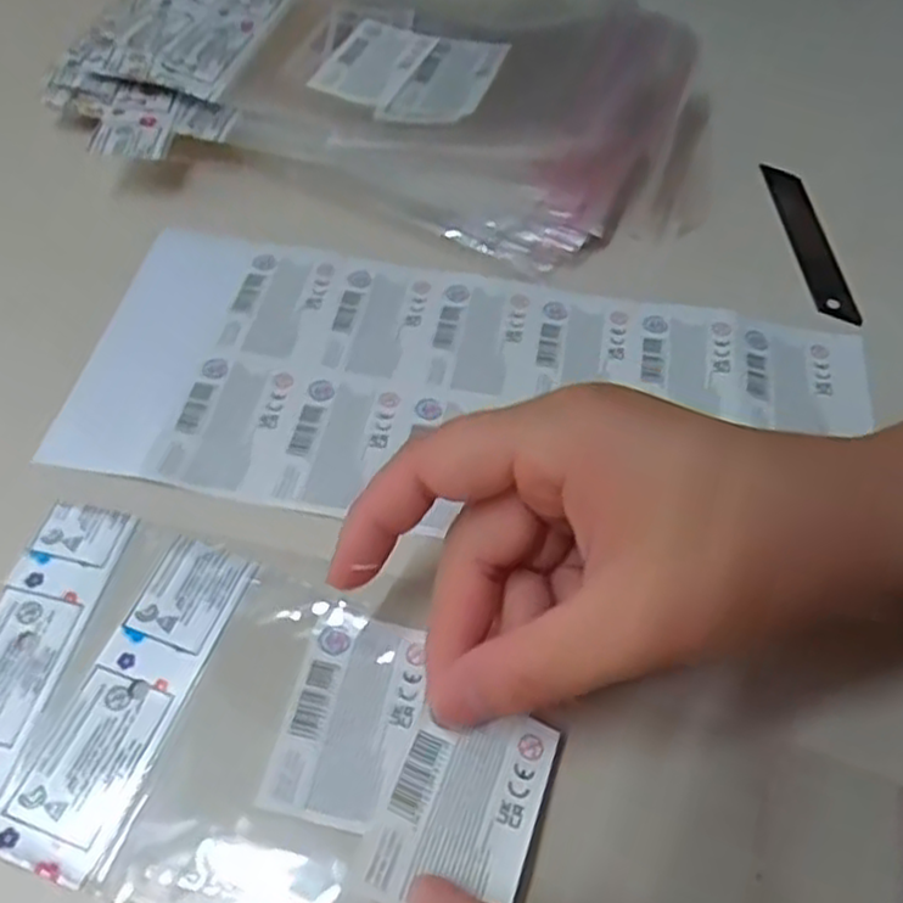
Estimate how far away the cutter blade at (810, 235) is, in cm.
37.3
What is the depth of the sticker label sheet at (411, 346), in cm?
31.9
